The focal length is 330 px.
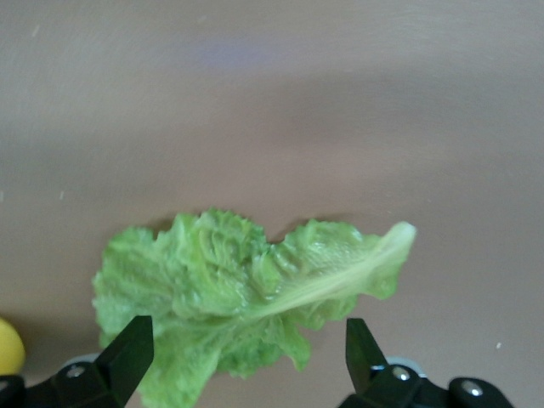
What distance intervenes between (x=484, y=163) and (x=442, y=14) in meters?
0.08

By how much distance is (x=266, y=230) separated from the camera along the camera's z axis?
17.6 centimetres

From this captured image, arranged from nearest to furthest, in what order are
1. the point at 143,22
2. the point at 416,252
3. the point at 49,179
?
1. the point at 143,22
2. the point at 49,179
3. the point at 416,252

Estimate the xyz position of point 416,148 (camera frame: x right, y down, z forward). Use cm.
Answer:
(7.2, -2.9, 16.6)

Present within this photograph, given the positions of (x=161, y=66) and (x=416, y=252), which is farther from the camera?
(x=416, y=252)

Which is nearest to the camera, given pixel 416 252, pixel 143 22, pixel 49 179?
pixel 143 22

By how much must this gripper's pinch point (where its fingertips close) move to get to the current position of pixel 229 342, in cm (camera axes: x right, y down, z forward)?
(-1.4, 1.7, 1.9)

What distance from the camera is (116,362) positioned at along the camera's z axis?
116 mm

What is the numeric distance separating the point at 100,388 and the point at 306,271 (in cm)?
9.6

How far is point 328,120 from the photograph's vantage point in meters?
0.16

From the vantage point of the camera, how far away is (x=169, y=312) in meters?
0.17

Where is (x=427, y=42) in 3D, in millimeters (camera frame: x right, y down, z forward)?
(70, -74, 149)

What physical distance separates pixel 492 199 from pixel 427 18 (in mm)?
101

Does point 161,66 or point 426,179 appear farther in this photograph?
point 426,179

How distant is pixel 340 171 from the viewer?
0.17 metres

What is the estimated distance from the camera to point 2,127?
0.15m

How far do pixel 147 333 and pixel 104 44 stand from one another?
0.417ft

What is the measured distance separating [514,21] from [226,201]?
0.16 meters

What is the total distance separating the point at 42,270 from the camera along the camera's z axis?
175mm

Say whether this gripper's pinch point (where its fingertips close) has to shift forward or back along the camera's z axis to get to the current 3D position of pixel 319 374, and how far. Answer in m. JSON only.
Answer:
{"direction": "forward", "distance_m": 0.051}

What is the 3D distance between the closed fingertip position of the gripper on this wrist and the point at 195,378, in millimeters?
49

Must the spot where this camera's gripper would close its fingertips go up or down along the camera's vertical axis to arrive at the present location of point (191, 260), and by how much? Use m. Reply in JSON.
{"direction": "up", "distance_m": 0.033}

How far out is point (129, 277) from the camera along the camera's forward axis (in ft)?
0.56

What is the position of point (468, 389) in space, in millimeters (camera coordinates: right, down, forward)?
(56, 53, 94)

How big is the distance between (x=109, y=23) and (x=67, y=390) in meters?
0.14

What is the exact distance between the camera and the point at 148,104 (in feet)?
0.49

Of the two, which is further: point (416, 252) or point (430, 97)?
point (416, 252)
